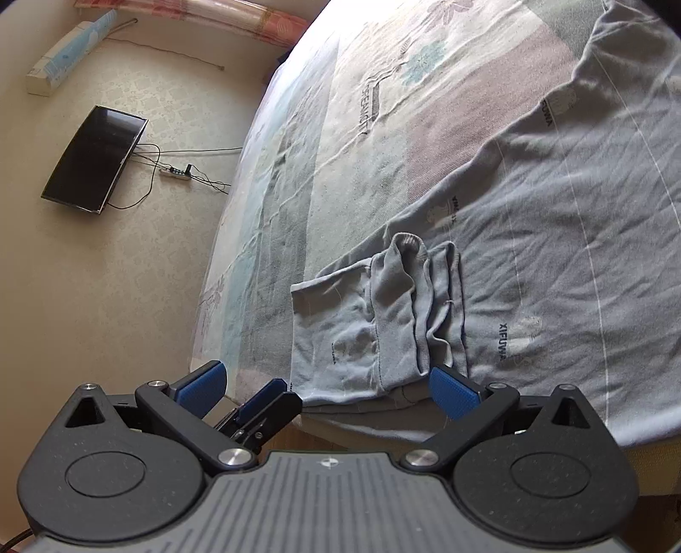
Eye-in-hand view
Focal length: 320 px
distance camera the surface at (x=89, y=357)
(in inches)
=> 50.7 inches
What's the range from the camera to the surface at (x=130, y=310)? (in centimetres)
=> 145.2 centimetres
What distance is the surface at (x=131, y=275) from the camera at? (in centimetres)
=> 148.6 centimetres
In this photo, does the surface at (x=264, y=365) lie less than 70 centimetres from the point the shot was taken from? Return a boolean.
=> true
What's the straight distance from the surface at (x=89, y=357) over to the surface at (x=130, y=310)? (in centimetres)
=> 35.2 centimetres
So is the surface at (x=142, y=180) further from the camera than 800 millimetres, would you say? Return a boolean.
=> true
